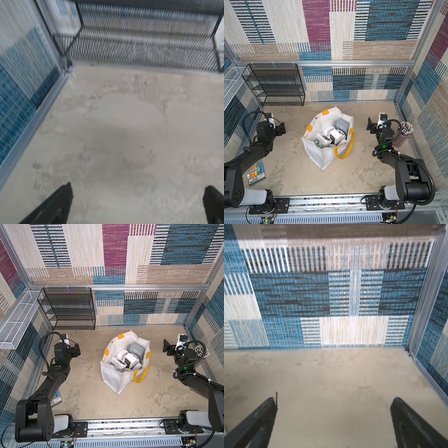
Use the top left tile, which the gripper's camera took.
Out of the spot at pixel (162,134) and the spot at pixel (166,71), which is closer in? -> spot at pixel (162,134)
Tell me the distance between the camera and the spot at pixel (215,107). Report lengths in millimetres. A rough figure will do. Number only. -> 279
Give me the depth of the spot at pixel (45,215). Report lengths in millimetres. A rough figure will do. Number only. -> 74
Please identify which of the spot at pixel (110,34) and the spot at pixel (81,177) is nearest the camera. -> spot at pixel (81,177)
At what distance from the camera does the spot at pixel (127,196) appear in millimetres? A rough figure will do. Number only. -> 217
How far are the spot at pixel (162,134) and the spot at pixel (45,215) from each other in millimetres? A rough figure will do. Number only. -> 230
